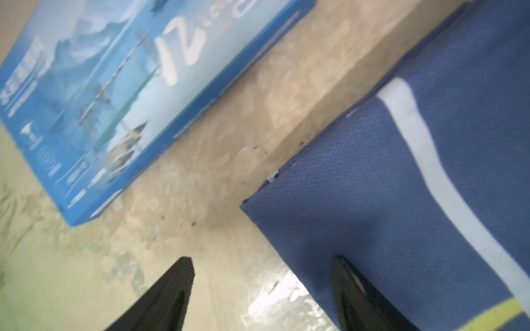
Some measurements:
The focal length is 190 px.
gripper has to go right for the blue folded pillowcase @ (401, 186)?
yes
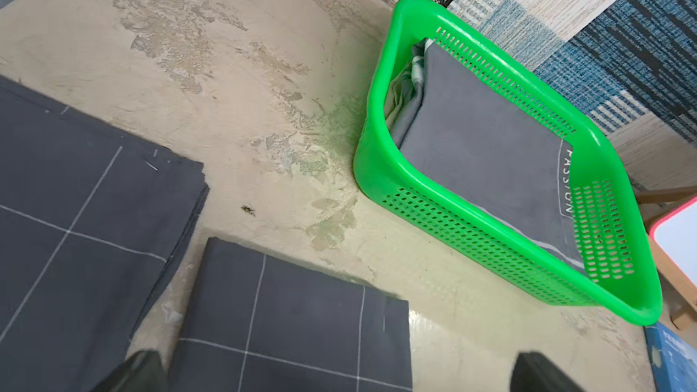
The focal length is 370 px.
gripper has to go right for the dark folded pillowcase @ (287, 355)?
no
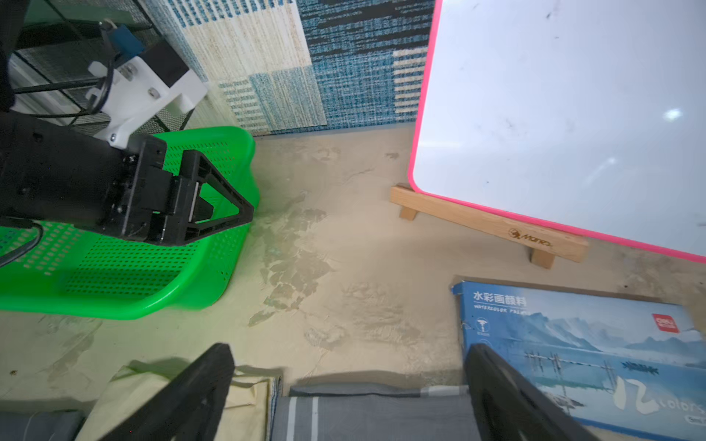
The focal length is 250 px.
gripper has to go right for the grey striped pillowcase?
yes
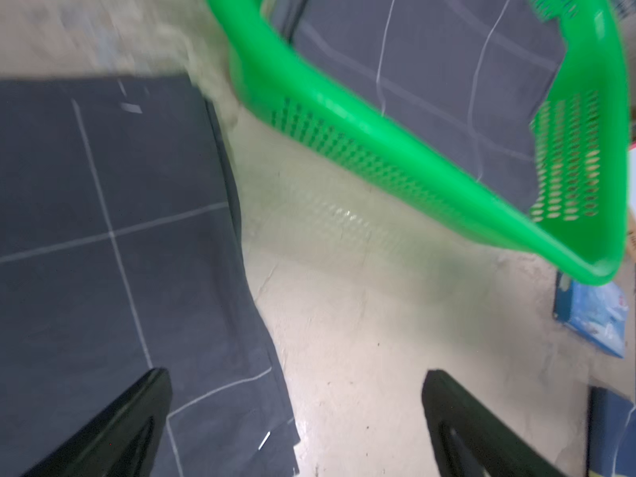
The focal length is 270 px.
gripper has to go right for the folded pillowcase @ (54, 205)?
no
